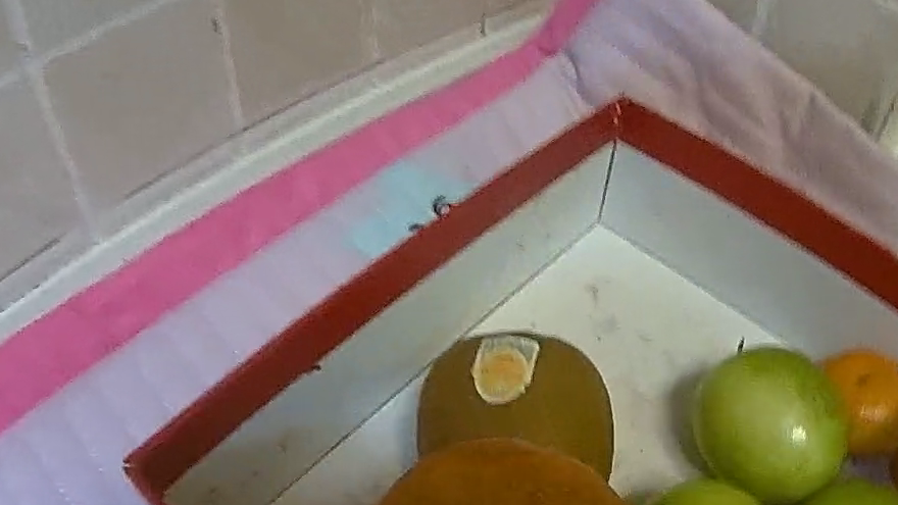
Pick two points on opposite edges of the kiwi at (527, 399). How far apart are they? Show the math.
Actual span ≈ 5.6 cm
Edge pixels: (423, 387), (610, 410)
Apparent span = √((610 − 423)² + (410 − 387)²) = 188 px
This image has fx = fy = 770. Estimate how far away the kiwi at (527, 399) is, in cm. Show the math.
Distance from the camera = focal length × actual span / apparent span = 770 × 5.6 / 188 = 22.9 cm
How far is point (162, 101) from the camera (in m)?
0.261
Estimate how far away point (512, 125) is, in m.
0.338
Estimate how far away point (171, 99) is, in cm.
26.3
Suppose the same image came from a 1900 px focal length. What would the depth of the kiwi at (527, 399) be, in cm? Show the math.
Distance from the camera = focal length × actual span / apparent span = 1900 × 5.6 / 188 = 56.6 cm
